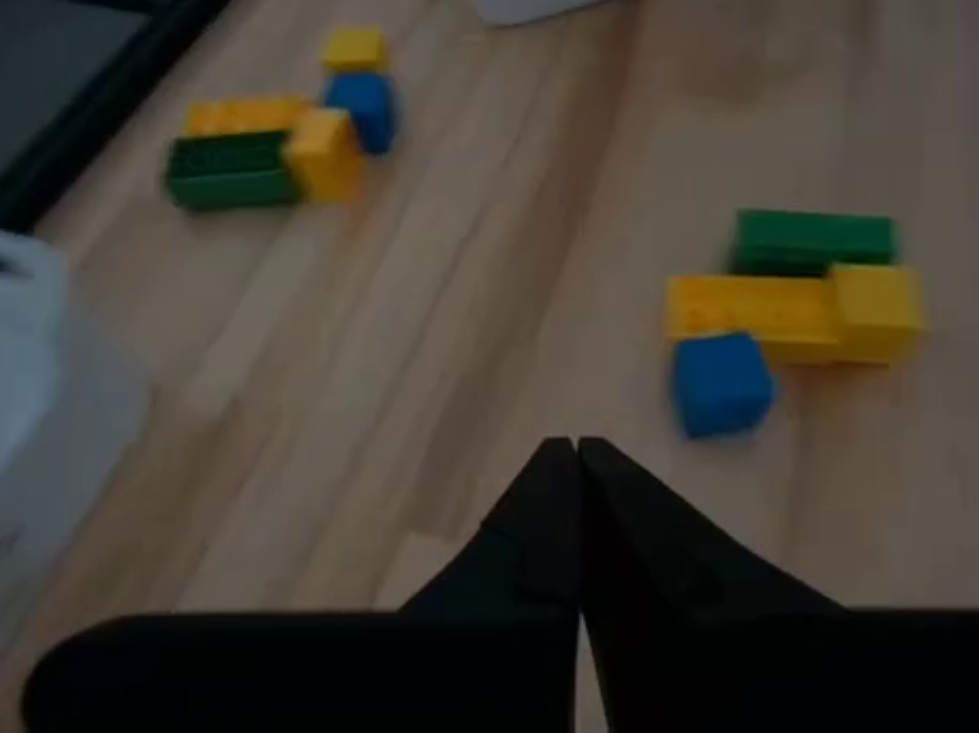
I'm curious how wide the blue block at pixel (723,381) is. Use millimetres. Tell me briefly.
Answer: To grasp the blue block at pixel (723,381), the gripper must open about 36 millimetres.
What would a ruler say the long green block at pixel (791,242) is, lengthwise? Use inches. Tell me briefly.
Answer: In real life, the long green block at pixel (791,242) is about 2.6 inches long.
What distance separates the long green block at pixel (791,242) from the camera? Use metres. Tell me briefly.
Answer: The long green block at pixel (791,242) appears at a camera distance of 0.284 metres.
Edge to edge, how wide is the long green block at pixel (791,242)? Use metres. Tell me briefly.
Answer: In reality, the long green block at pixel (791,242) is 0.025 metres wide.
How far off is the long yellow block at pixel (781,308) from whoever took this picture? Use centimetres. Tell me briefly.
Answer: Along the camera's viewing axis, the long yellow block at pixel (781,308) is 28.0 centimetres out.
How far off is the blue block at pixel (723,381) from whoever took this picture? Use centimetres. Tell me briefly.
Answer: Looking through the camera, the blue block at pixel (723,381) is about 25.6 centimetres away.
